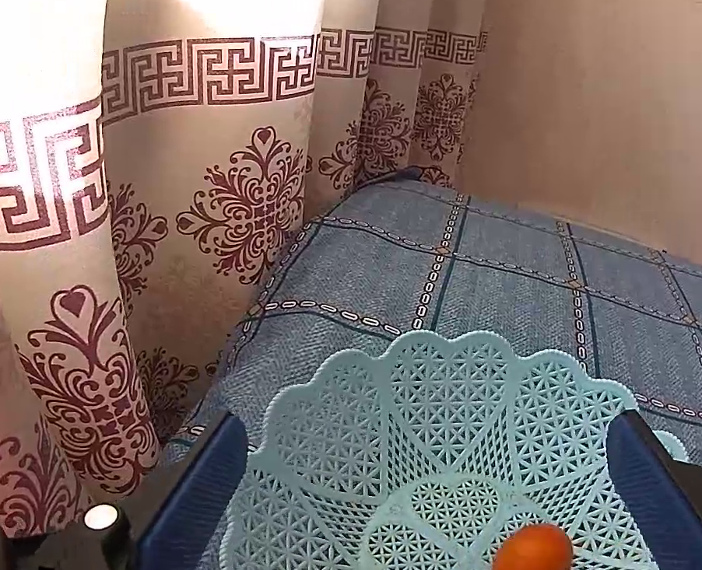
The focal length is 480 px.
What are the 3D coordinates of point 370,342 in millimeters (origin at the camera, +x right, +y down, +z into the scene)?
(13, 38, 319)

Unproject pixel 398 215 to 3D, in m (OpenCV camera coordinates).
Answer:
(0.047, -0.070, 0.475)

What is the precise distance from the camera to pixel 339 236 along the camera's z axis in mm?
427

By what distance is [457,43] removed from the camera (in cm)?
67.0

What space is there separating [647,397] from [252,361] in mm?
280

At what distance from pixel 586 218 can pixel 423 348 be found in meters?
1.009

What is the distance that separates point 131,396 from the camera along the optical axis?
0.215 meters

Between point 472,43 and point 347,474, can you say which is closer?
point 347,474

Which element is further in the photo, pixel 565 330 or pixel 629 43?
pixel 629 43

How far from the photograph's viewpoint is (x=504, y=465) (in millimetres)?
242

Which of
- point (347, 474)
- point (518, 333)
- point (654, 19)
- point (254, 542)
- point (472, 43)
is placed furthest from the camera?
point (654, 19)

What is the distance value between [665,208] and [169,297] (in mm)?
1112

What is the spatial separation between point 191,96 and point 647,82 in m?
1.013

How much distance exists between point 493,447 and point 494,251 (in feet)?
0.771

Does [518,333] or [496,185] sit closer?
[518,333]

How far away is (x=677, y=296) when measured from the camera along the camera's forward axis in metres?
0.415

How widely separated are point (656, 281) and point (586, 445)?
1.000 feet

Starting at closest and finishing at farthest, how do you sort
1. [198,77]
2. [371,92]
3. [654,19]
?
[198,77]
[371,92]
[654,19]

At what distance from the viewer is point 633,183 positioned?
38.95 inches

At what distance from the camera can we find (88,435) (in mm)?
205

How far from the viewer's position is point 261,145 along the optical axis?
0.351m

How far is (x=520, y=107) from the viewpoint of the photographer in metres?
1.024

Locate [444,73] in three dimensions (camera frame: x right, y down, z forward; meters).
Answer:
(0.139, -0.336, 0.697)
